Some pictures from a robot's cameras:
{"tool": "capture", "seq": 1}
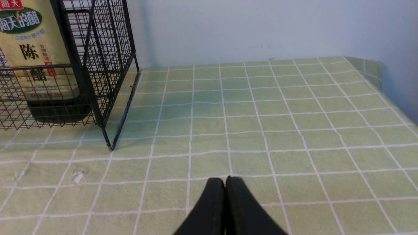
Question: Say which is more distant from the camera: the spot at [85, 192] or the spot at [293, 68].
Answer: the spot at [293, 68]

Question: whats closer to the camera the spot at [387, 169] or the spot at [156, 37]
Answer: the spot at [387, 169]

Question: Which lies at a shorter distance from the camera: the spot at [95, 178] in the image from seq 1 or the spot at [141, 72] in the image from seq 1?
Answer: the spot at [95, 178] in the image from seq 1

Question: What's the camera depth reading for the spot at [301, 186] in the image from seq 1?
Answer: 31.6 cm

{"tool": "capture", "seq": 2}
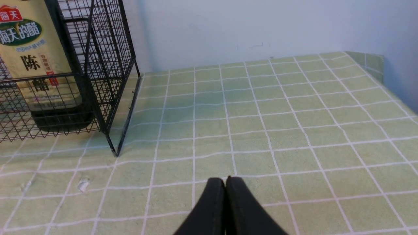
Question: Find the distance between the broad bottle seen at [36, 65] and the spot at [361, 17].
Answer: 53.6 cm

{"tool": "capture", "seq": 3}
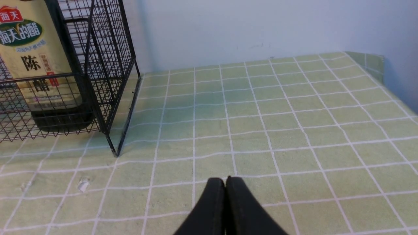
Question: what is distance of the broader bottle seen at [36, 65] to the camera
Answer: 32.5 cm

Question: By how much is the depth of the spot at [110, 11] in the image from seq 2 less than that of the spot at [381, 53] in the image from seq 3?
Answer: 15.0 cm

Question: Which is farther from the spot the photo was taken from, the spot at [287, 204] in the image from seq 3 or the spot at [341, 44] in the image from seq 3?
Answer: the spot at [341, 44] in the image from seq 3

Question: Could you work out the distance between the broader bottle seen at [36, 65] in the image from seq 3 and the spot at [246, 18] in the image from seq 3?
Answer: 35.5 cm

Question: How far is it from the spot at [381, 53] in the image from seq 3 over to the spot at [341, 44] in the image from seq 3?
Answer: 8.9 cm

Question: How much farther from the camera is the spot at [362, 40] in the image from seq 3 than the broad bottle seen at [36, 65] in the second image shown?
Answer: 25.4 cm

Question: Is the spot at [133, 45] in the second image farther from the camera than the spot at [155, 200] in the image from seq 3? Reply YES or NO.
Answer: YES

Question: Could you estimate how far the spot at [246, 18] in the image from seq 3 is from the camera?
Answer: 54.0 cm

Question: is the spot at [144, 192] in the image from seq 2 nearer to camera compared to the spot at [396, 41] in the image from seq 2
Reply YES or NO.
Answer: YES

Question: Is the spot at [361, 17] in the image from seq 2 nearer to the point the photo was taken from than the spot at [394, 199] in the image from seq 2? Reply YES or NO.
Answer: NO

